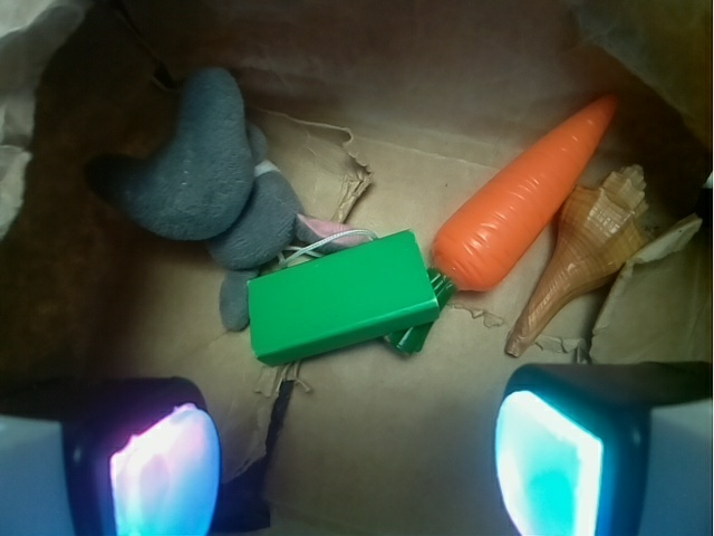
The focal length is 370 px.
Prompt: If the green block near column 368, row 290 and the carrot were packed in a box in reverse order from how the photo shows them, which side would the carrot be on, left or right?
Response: Left

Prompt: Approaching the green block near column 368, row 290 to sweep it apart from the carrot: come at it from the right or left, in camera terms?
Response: Right

